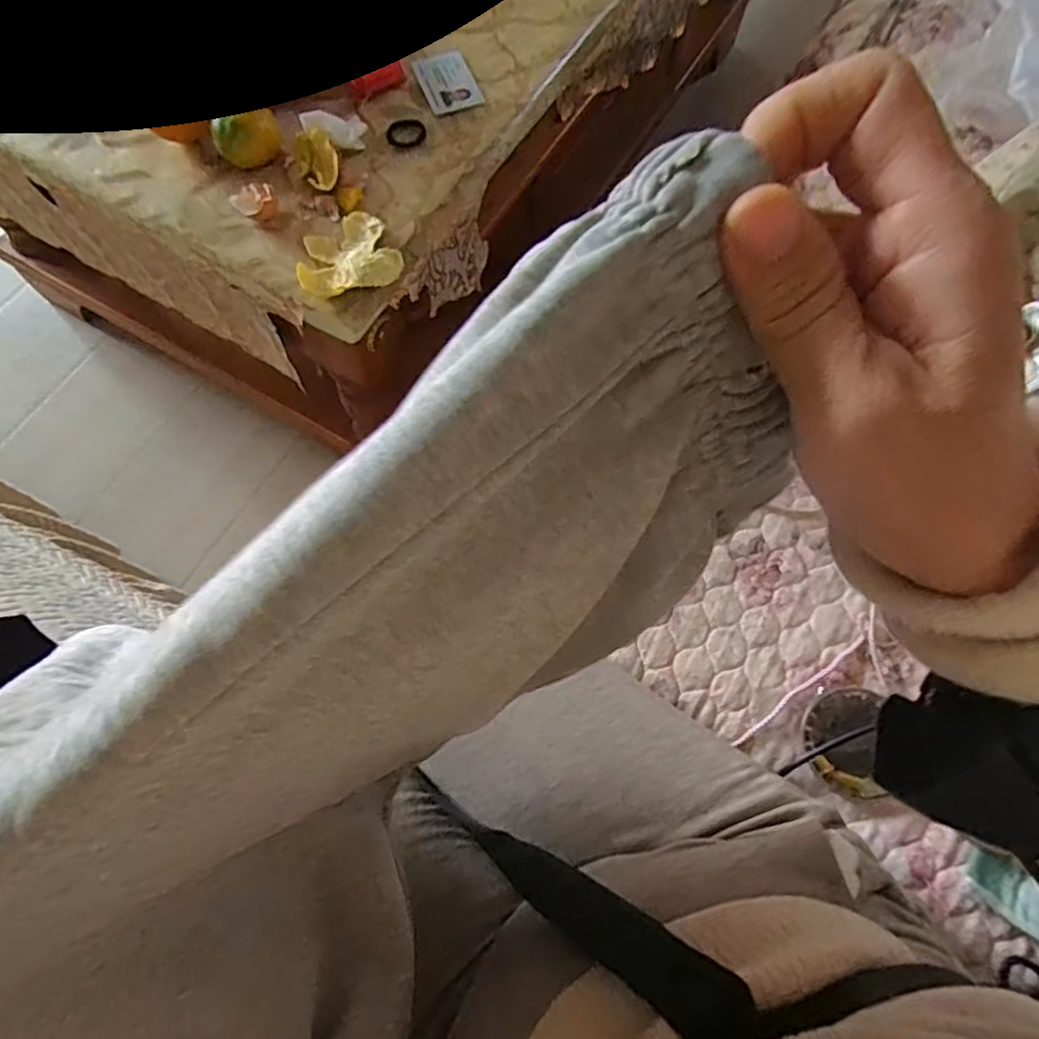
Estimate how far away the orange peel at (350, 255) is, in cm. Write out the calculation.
Endpoints: (296, 276), (385, 231)
Actual span ≈ 8.8 cm
Span in pixels = sqrt((385 - 296)^2 + (276 - 231)^2) = 100 px
Focal length ≈ 630 px
Depth = focal length * actual span / span in pixels = 630 * 8.8 / 100 = 55.4 cm
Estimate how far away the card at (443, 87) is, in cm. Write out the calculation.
Endpoints: (433, 54), (462, 111)
Actual span ≈ 6.6 cm
Span in pixels = sqrt((462 - 433)^2 + (111 - 54)^2) = 64 px
Depth = focal length * actual span / span in pixels = 630 * 6.6 / 64 = 65.0 cm
